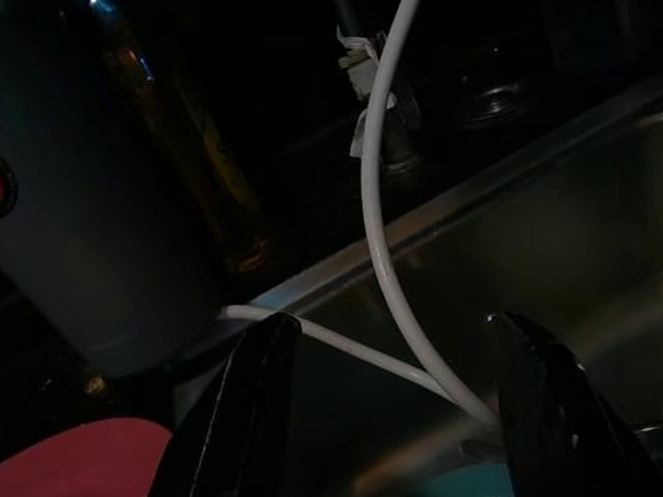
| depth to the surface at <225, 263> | 0.422 metres |
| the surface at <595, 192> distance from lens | 0.445 metres |
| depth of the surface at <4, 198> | 0.303 metres |
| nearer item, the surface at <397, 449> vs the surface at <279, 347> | The surface at <279, 347> |
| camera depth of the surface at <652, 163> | 0.447 metres |
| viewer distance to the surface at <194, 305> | 0.375 metres |
